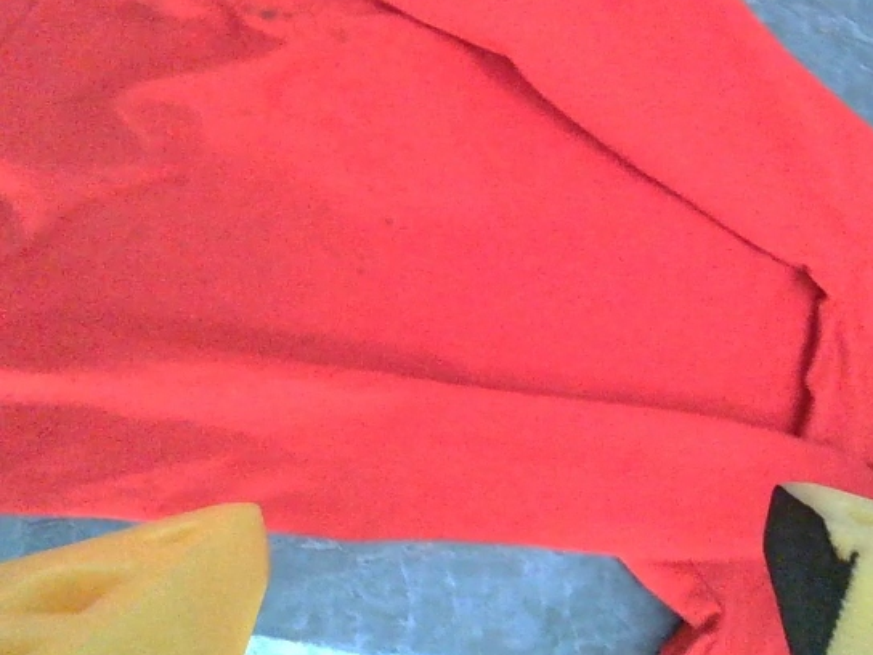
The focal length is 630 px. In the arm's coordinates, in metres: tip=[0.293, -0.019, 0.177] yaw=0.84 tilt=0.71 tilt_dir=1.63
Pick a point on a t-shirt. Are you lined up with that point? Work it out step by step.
T-shirt: at (480, 297)
Spot straight below the gripper: (292, 392)
Gap right in the image ≈ 0.080 m
Gap up in the image ≈ 0.034 m
Image right, in the arm's axes = (cos(yaw), sin(yaw)) = (cos(0.84), sin(0.84)) = (0.667, 0.745)
Image up, in the arm's axes = (-sin(yaw), cos(yaw)) = (-0.745, 0.667)
Move = gap right · image right + gap up · image up = 0.080 · (0.667, 0.745) + 0.034 · (-0.745, 0.667) = (0.028, 0.082) m
New position = tip + move = (0.293, -0.019) + (0.028, 0.082) = (0.321, 0.063) m
Distance to move = √(0.028² + 0.082²) = 0.087 m
Lined up (within 0.02 m)? 0.087 ≥ 0.02, so no
